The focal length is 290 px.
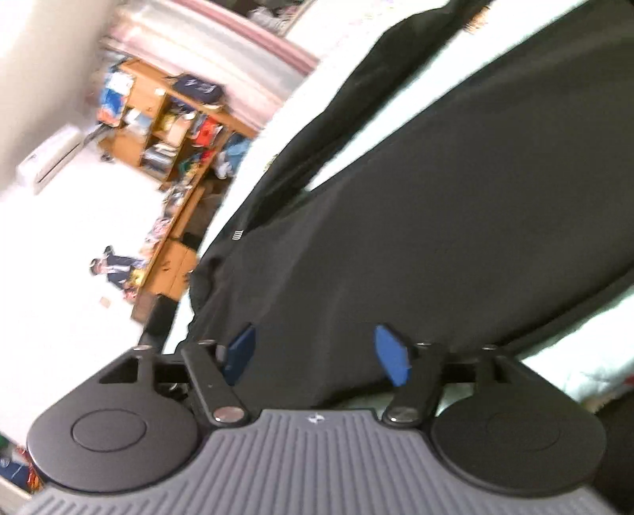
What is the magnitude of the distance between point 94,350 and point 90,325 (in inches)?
7.09

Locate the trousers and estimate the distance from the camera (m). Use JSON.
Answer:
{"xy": [455, 238], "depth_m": 0.158}

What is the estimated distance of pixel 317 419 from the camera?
55 millimetres

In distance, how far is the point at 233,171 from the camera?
2434mm

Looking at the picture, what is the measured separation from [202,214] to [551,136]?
2.43 meters

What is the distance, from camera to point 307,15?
177.7cm

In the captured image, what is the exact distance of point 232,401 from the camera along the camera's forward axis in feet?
0.20

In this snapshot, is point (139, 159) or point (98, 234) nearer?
point (98, 234)

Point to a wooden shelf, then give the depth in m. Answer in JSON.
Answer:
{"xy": [178, 131], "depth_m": 2.185}

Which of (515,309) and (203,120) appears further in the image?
(203,120)

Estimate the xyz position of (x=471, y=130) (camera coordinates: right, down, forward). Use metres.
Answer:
(0.113, -0.091, 0.179)

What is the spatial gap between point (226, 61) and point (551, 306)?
103.94 inches

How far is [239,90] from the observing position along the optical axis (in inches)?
85.33

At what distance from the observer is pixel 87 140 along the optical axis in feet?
6.86

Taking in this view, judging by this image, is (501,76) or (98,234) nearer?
(501,76)

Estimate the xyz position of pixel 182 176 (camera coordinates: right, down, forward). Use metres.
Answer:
(-1.177, -0.701, 2.346)

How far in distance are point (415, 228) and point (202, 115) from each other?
8.126 ft

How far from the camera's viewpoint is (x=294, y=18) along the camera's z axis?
180.3cm

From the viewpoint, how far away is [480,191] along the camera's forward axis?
0.15 metres
